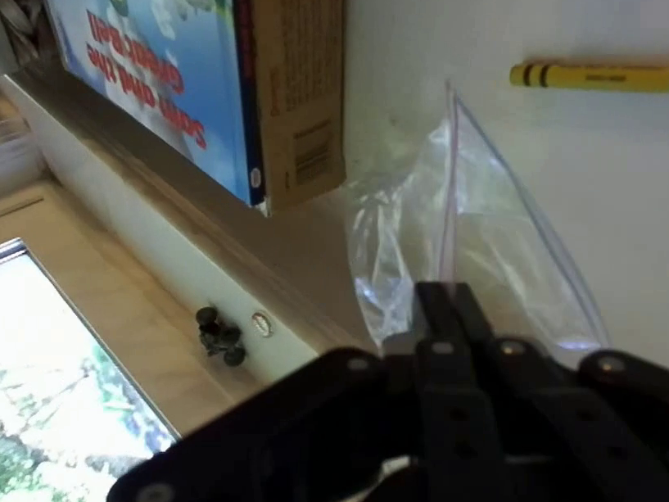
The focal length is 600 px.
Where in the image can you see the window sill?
(149, 225)

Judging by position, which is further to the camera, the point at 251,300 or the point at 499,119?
the point at 251,300

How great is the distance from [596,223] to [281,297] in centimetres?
16.9

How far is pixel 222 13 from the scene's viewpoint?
0.806 ft

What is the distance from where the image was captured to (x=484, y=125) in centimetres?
25.2

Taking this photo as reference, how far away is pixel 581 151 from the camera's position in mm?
224

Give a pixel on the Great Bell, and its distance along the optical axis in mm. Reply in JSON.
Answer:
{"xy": [153, 69], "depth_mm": 317}

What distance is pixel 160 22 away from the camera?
28.8cm

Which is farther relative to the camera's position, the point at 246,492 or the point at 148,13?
the point at 148,13

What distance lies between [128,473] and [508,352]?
7.7cm

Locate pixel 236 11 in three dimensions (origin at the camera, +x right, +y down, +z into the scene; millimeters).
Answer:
(-39, -95, 239)

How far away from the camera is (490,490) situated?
0.08 meters

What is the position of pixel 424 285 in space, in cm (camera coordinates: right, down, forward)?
(2.4, 0.9, 16.3)

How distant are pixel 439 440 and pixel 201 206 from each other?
1.067 ft

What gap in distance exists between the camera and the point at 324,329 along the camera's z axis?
316 mm

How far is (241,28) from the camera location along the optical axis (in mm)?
245

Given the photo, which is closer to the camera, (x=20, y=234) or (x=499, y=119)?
(x=499, y=119)

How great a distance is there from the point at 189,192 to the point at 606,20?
0.917 ft

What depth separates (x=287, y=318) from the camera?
1.048 ft
